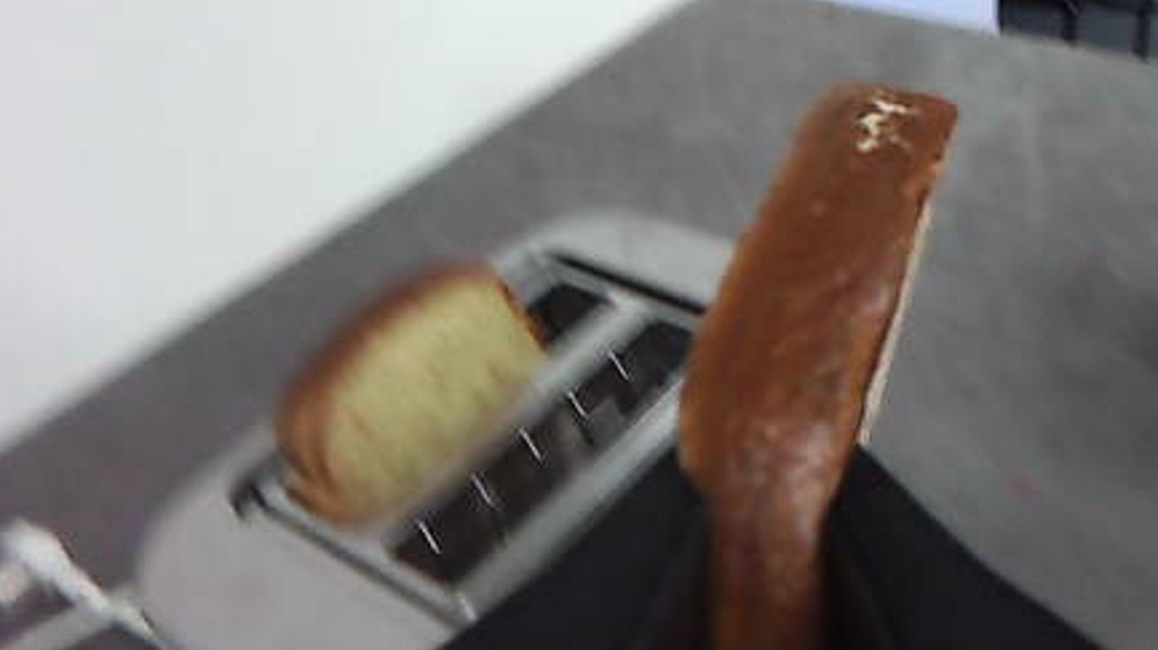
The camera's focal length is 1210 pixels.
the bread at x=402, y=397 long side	10.3 cm
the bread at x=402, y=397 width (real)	6.4 cm
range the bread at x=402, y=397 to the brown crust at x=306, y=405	3.5 cm
